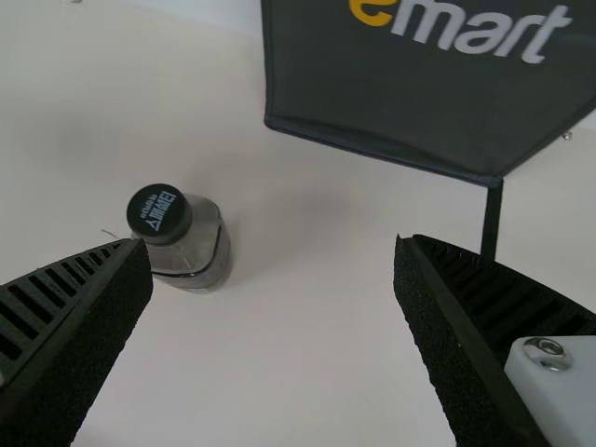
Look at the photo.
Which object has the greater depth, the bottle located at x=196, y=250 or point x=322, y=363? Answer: point x=322, y=363
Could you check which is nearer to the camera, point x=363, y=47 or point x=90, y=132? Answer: point x=363, y=47
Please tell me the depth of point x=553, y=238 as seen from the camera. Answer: 0.428 m
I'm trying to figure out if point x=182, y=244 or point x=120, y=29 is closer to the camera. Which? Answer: point x=182, y=244
